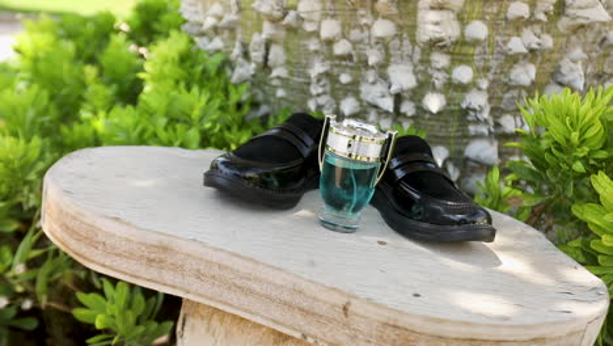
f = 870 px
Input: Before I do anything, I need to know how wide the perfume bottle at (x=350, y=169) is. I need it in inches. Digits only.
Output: 2.6
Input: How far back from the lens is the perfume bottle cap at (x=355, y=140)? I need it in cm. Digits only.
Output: 88.2
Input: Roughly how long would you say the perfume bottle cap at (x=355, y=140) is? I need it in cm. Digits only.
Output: 5.8
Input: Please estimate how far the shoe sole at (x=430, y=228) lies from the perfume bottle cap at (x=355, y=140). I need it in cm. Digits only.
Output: 12.5
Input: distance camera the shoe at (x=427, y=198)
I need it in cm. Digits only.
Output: 92.8
